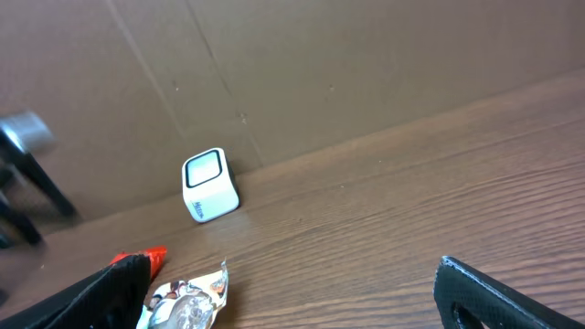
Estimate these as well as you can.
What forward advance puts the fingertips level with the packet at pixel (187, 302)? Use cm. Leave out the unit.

16.2

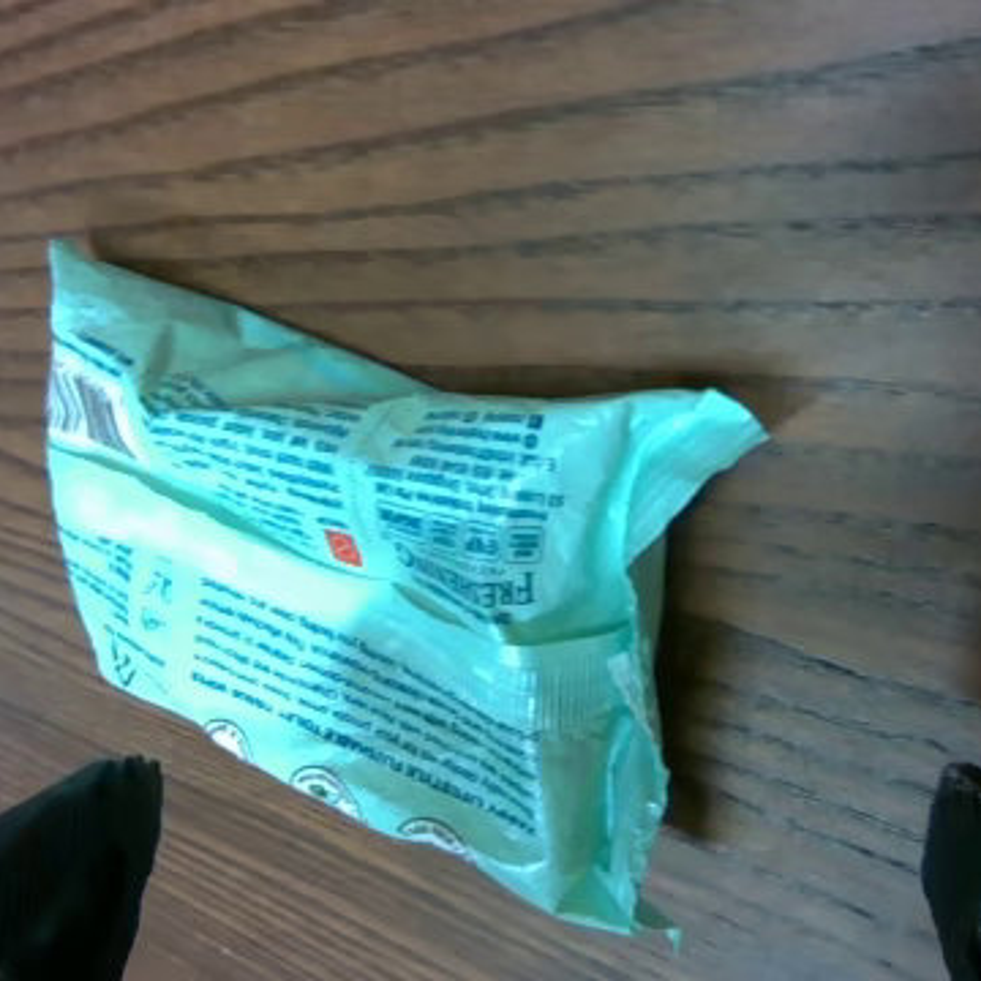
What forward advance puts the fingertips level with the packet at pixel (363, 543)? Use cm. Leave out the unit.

2.5

